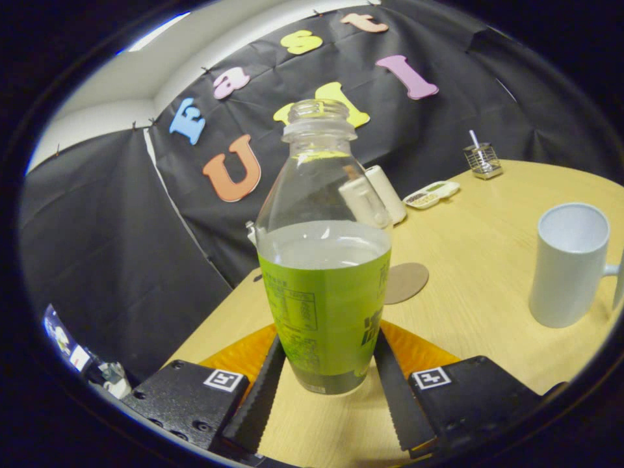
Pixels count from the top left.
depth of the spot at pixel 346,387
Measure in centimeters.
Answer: Somewhere near 9.9 cm.
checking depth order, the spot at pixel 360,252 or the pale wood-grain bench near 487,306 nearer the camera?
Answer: It's the spot at pixel 360,252.
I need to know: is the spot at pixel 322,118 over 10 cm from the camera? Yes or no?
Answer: No.
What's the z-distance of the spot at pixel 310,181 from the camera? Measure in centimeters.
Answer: About 8.0 cm from the camera.
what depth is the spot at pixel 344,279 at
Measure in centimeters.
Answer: That's 7.3 cm.
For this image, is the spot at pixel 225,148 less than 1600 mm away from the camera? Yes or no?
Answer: Yes.
